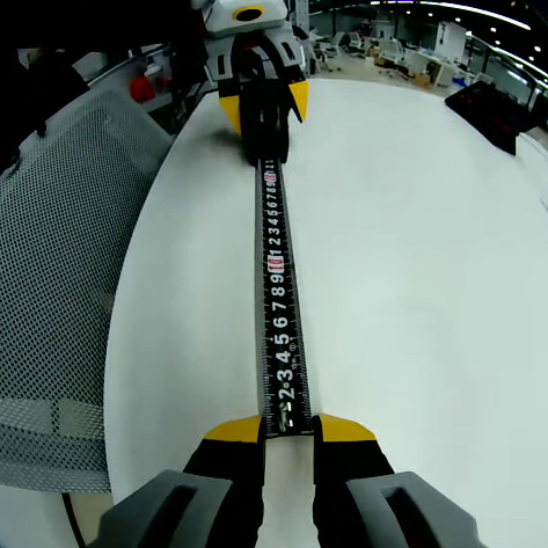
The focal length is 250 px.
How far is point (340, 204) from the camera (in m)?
0.195
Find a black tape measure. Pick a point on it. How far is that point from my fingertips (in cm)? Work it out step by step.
Where the fingertips would meet: pixel (297, 405), depth ≈ 12.5 cm
Black tape measure: pixel (285, 399), depth ≈ 11.8 cm
Ahead = object depth - fingertip depth = 11.8 - 12.5 = -0.7 cm
Right of the fingertips ≈ -0.6 cm
Down from the fingertips ≈ -0.8 cm
Distance = sqrt(ahead^2 + right^2 + down^2) = sqrt((-0.7)^2 + (-0.6)^2 + (-0.8)^2) = 1.2 cm
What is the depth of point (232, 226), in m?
0.189
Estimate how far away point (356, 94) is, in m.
0.328
